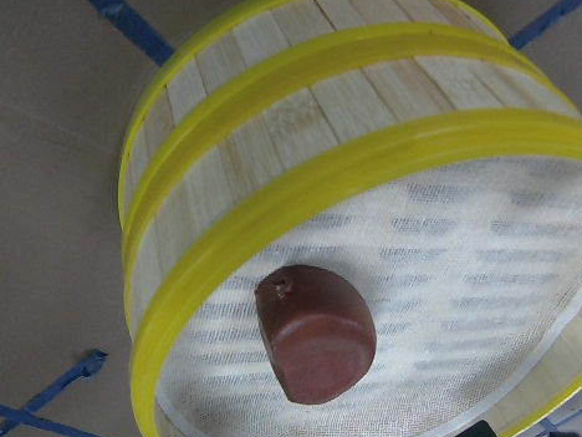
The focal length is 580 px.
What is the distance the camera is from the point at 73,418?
1.397 feet

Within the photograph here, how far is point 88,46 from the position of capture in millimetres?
248

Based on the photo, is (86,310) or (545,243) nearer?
(545,243)

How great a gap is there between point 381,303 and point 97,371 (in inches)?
9.18

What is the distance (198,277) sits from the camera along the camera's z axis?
0.176m

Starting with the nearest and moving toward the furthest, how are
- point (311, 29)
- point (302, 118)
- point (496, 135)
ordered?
point (496, 135) → point (302, 118) → point (311, 29)

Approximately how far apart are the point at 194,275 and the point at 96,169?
13.3cm

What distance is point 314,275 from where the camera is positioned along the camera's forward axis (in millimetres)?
224

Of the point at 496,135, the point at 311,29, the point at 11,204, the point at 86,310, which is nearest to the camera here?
the point at 496,135

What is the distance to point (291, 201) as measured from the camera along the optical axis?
16.7 cm

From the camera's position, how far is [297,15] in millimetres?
232

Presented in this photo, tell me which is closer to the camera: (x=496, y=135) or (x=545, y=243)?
(x=496, y=135)

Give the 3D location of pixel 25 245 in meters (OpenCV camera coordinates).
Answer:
(-0.137, 0.014, 0.308)

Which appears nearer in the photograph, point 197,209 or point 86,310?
point 197,209

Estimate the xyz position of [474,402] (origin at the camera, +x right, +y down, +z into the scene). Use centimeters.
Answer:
(10.0, 10.1, 30.8)

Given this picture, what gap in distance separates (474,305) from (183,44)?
6.79 inches

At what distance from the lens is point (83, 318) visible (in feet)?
1.172

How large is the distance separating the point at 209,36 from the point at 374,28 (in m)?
0.071

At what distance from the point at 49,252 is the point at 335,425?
175 mm

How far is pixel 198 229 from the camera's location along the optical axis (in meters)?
0.183

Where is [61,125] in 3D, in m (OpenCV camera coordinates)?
(-0.102, -0.041, 0.268)

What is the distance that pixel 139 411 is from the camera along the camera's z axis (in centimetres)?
20.6

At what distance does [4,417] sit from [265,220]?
0.327 meters
